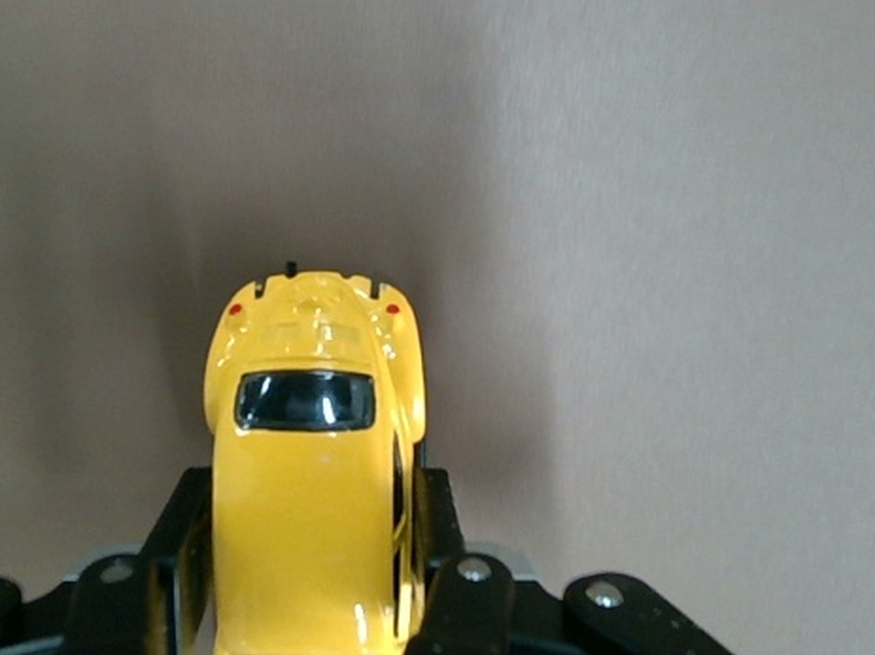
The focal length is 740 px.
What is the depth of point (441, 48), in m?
0.156
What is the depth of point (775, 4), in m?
0.150
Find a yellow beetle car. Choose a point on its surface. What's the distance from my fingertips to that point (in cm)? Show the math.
Where the fingertips would meet: pixel (313, 507), depth ≈ 16.4 cm
Yellow beetle car: pixel (312, 401), depth ≈ 13.2 cm
Ahead = object depth − fingertip depth = 13.2 − 16.4 = -3.2 cm
Right of the fingertips ≈ 0.2 cm
Down from the fingertips ≈ -3.2 cm
Distance = √(ahead² + right² + down²) = √((-3.2)² + 0.2² + (-3.2)²) = 4.5 cm
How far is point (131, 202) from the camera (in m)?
0.164
